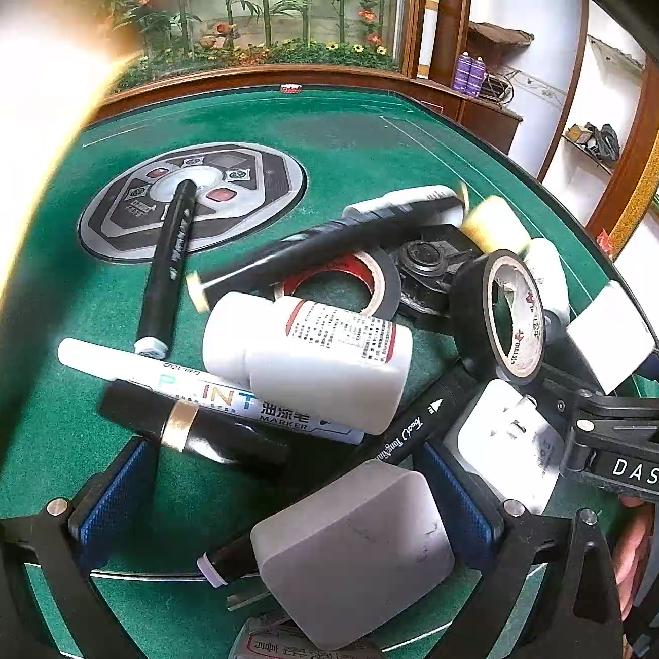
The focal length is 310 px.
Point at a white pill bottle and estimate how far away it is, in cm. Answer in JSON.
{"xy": [316, 363], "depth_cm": 8.4}
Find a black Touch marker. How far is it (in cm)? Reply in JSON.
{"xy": [412, 431], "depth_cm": 10.1}
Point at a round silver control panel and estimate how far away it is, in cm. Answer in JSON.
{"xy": [250, 201], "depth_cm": 20.0}
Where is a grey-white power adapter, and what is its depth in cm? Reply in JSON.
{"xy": [354, 553], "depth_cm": 6.6}
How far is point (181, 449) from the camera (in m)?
0.100
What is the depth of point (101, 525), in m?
0.065
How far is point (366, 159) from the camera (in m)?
0.247
